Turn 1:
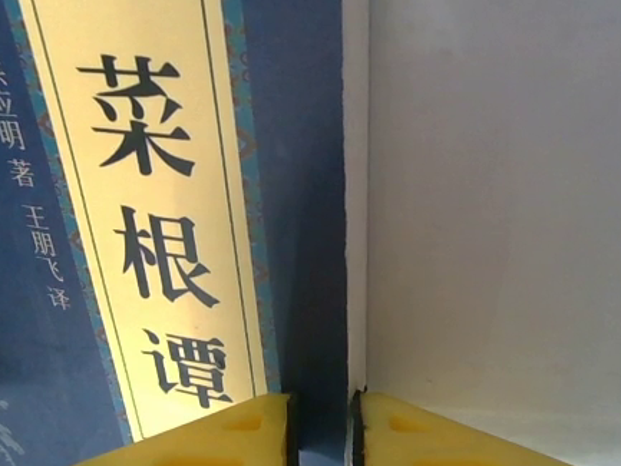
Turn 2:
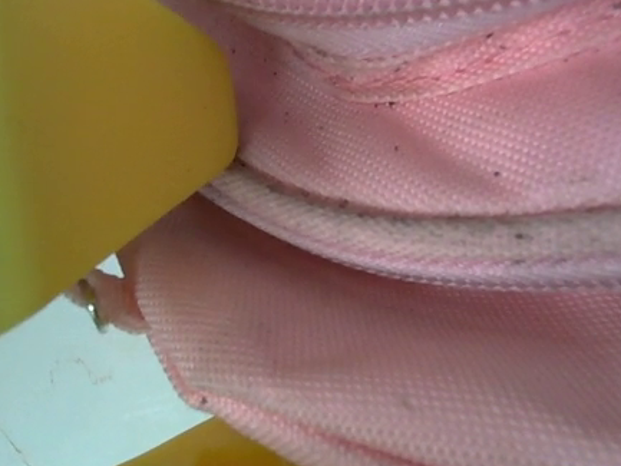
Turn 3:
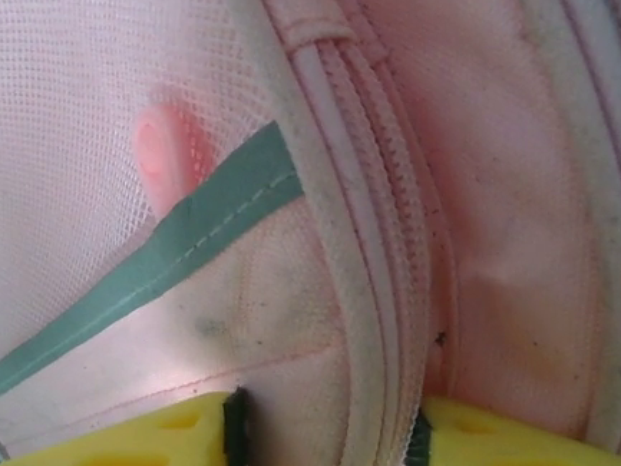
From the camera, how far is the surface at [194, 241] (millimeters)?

97 millimetres.

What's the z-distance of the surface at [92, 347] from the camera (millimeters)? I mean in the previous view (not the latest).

226 millimetres.

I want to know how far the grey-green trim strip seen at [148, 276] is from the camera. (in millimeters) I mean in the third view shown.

109 millimetres.

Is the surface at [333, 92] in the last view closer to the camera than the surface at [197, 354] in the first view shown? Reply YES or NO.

YES.

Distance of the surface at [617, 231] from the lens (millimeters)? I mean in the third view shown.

74 millimetres.

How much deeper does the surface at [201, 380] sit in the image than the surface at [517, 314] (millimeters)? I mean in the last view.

21 millimetres.

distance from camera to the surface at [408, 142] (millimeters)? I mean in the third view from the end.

82 millimetres.

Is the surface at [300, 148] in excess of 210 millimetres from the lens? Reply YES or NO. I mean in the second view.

NO.

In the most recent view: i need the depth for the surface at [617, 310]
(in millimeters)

77 millimetres.

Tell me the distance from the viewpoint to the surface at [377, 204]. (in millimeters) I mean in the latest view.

78 millimetres.

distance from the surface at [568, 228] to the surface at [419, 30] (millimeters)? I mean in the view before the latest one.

39 millimetres.

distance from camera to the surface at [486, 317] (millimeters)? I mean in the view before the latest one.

88 millimetres.

